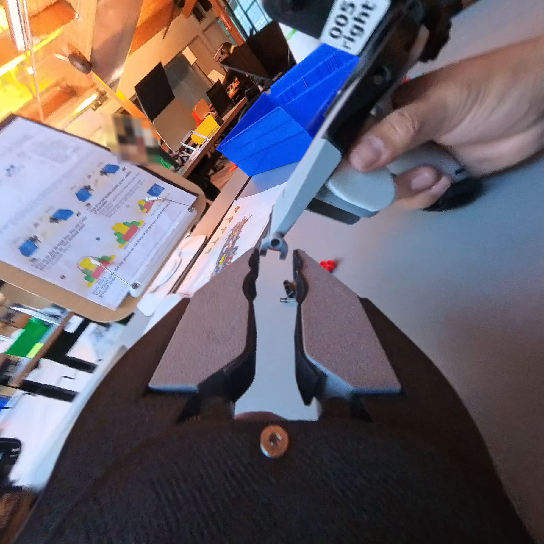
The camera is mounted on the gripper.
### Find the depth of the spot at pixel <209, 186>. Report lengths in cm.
237 cm.

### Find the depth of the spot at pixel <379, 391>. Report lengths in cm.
6 cm.

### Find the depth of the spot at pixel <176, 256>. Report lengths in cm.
63 cm.

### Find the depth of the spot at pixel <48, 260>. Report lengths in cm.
42 cm.

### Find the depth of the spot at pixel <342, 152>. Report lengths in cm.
13 cm.

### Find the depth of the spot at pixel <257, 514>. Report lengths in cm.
4 cm.

